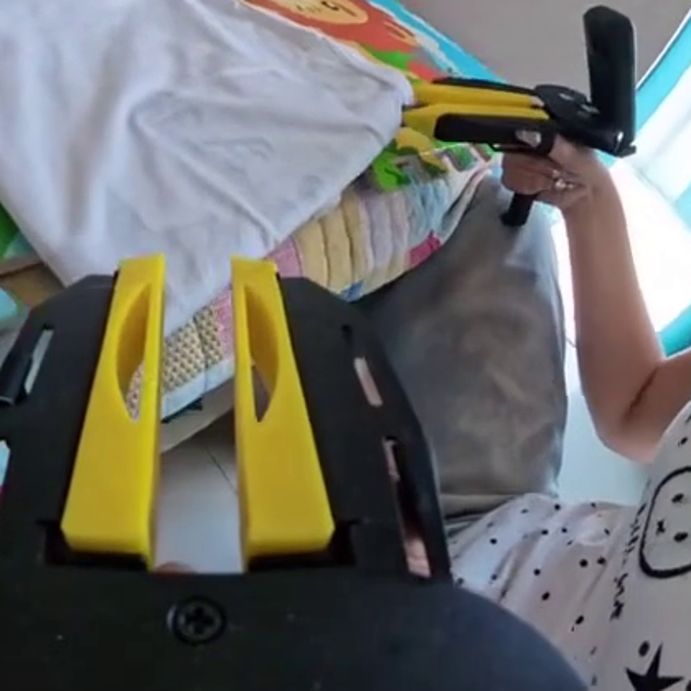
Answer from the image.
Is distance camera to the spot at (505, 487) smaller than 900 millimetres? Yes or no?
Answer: yes
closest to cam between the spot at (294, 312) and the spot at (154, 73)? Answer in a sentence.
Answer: Between the spot at (154, 73) and the spot at (294, 312), the nearer to the camera turns out to be the spot at (294, 312).
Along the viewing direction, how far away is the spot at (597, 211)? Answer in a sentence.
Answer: The range from the camera to the spot at (597, 211) is 398 millimetres.
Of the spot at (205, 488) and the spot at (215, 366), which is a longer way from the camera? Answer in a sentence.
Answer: Between the spot at (205, 488) and the spot at (215, 366), the greater distance from the camera belongs to the spot at (205, 488).
